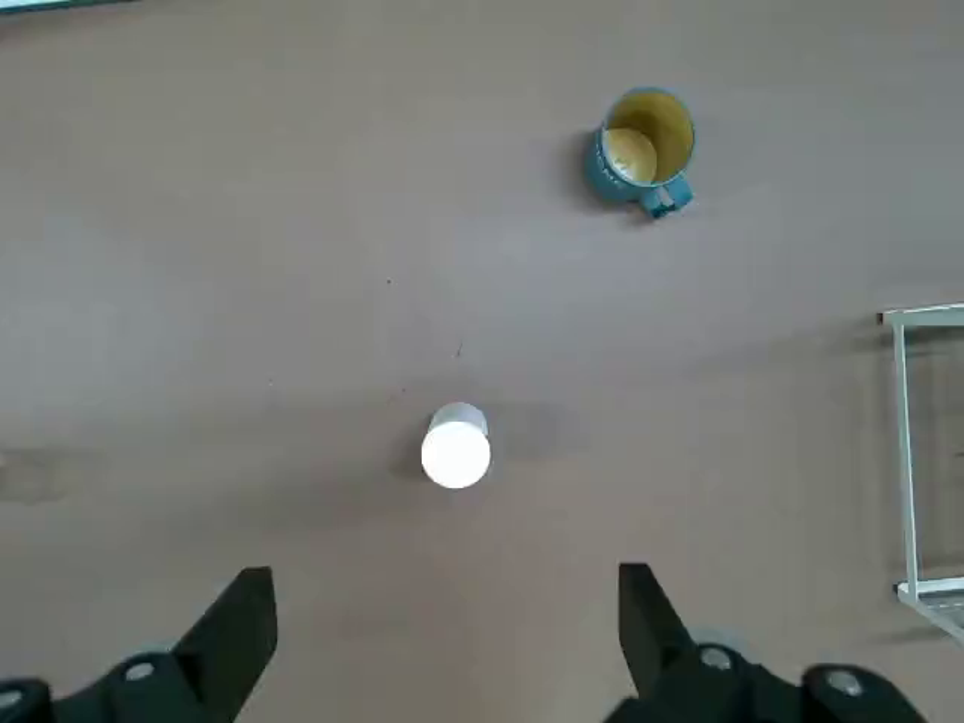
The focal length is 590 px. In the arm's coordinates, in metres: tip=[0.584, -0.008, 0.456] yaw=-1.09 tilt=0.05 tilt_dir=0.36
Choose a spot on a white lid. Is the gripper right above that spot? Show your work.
White lid: at (457, 455)
Spot straight below the gripper: (474, 390)
Error right in the image: about -0.013 m
Error up in the image: about -0.042 m
Image right, in the arm's axes = (cos(yaw), sin(yaw)) = (cos(-1.09), sin(-1.09)) = (0.462, -0.887)
Image up, in the arm's axes = (-sin(yaw), cos(yaw)) = (0.887, 0.462)
Move = error right * image right + error up * image up = -0.013 * (0.462, -0.887) + (-0.042) * (0.887, 0.462) = (-0.043, -0.008) m
Goal = tip + move = (0.584, -0.008) + (-0.043, -0.008) = (0.541, -0.016) m
Length of the move = sqrt((-0.043)^2 + (-0.008)^2) = 0.044 m
Lined up (within 0.02 m)? 0.044 >= 0.02, so no
